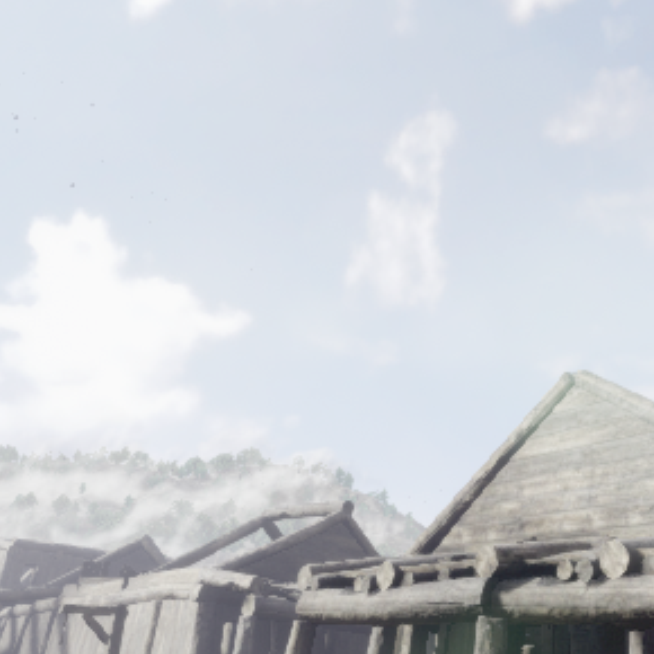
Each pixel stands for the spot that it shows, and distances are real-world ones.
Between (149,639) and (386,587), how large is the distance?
37.9 feet

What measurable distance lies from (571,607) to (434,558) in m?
3.68

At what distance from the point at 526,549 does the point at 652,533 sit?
2172mm

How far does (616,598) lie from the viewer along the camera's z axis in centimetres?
814

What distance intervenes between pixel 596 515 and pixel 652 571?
3486 millimetres

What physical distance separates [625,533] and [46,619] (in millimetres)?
22154

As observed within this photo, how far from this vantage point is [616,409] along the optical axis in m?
11.8

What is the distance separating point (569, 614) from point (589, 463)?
378cm

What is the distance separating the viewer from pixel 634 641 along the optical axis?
1434cm

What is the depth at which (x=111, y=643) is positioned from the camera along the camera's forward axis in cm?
1731

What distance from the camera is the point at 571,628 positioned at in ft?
34.0

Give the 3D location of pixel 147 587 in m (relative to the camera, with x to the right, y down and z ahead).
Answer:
(-5.19, 7.85, 21.71)

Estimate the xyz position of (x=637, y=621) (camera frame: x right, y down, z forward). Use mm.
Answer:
(3580, 3419, 7993)

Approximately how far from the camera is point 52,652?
24622mm

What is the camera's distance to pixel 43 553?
3517 cm

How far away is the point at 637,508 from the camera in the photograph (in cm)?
1091

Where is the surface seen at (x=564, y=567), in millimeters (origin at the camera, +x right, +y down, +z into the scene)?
(3093, 3142, 9041)

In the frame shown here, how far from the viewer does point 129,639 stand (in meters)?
21.3
